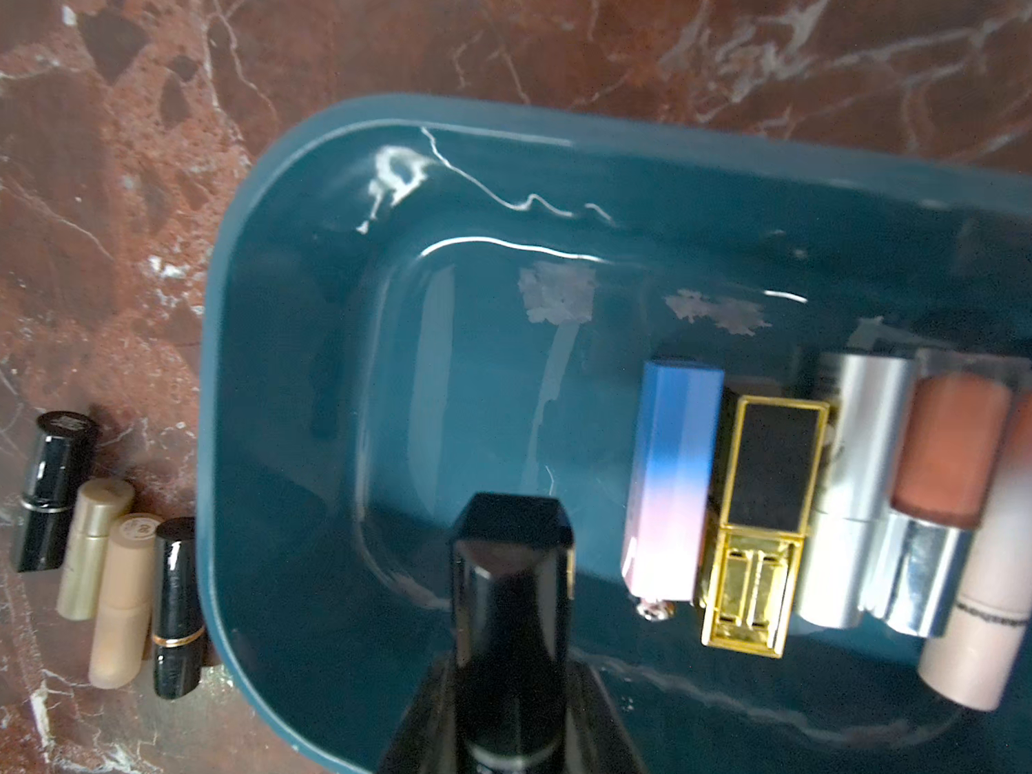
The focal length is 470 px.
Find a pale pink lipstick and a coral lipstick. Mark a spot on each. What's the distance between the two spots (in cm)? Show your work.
Pale pink lipstick: at (1012, 542), depth ~ 12.5 cm
Coral lipstick: at (947, 466), depth ~ 12.5 cm
Offset across the image ~ 2.6 cm
Depth offset = 12.5 - 12.5 = 0.0 cm
Straight-line distance = sqrt(offset across the image**2 + depth offset**2) = sqrt(2.6**2 + 0.0**2) = 2.6 cm
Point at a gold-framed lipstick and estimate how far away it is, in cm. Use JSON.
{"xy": [760, 514], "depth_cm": 13.5}
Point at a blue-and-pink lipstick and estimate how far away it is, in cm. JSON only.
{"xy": [667, 486], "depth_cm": 14.3}
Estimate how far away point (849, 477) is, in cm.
12.9
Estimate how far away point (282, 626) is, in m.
0.14
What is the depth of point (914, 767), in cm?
15.0
